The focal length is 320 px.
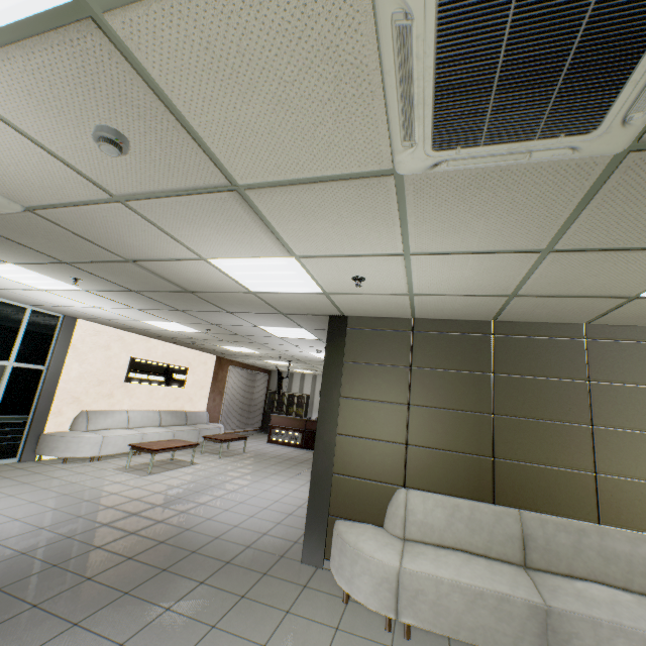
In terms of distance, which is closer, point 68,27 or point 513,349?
point 68,27

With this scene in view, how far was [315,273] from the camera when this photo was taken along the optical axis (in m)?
3.31

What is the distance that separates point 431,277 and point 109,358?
29.7ft

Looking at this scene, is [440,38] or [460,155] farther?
[460,155]

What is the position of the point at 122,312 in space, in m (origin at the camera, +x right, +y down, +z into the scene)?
(-4.06, -0.21, 6.55)

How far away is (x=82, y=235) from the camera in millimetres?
3072

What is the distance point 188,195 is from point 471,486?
13.8 feet

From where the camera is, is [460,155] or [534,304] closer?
[460,155]

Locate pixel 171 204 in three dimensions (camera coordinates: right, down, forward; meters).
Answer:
(-1.10, -0.86, 2.35)

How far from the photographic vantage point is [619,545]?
321cm

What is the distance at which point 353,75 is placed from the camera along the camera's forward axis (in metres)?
1.27

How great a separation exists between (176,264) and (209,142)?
2123 millimetres

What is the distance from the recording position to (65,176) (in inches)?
84.9

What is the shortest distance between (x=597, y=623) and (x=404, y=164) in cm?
383

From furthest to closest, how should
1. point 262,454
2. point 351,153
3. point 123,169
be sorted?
point 262,454
point 123,169
point 351,153

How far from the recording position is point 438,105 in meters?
1.29

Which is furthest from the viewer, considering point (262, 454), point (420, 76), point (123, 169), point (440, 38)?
point (262, 454)

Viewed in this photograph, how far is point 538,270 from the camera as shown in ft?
8.80

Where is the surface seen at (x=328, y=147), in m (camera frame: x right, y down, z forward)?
(0.03, -0.89, 1.65)

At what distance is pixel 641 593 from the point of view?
301cm

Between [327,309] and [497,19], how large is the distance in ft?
12.1

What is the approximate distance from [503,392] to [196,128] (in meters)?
4.14

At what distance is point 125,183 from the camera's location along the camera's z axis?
2156 mm
